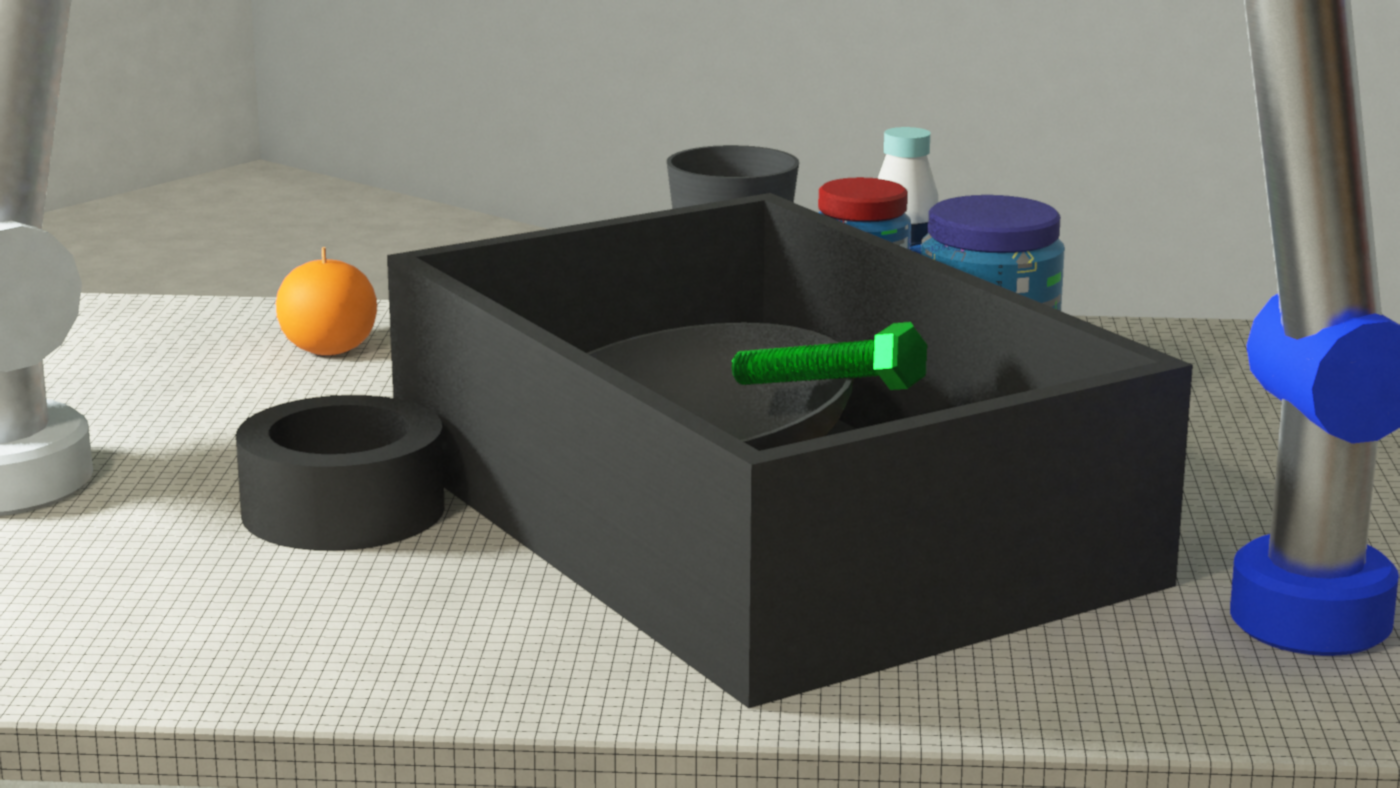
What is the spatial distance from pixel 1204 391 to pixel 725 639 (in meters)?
0.516

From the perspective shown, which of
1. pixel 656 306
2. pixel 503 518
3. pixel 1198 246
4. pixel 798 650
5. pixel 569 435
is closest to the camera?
pixel 798 650

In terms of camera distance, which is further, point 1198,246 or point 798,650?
point 1198,246

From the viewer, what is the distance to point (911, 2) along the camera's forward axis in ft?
13.586

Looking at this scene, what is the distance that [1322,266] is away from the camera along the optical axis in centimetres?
110.6

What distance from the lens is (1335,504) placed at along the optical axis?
1148 mm

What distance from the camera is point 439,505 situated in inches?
51.74

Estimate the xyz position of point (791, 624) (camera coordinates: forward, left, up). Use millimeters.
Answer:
(1106, -42, -105)

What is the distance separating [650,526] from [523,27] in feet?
12.094

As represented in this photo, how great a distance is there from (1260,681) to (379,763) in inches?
16.18

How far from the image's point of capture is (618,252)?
1.438 metres

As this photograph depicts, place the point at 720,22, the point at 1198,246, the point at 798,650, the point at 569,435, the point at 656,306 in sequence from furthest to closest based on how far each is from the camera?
the point at 720,22
the point at 1198,246
the point at 656,306
the point at 569,435
the point at 798,650

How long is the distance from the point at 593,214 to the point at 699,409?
11.064 ft

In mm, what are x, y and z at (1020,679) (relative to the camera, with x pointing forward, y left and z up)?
(1136, -151, -134)

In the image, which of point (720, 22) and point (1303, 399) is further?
point (720, 22)

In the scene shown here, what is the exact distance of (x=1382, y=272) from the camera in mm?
3712

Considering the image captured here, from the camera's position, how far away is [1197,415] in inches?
58.03

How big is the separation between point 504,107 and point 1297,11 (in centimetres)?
385.4

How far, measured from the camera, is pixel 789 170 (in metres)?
1.583

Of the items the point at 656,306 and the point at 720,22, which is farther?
the point at 720,22

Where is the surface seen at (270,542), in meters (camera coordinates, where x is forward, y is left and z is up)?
(1.285, 0.228, -0.079)

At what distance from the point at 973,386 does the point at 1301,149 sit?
0.969 ft

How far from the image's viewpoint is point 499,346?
126.5cm
